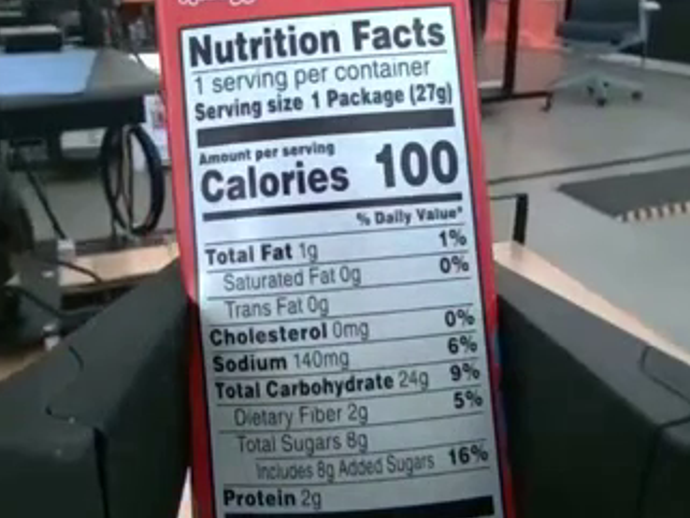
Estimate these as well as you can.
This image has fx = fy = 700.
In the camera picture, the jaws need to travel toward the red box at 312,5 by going up.
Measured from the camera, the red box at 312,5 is 4in away.
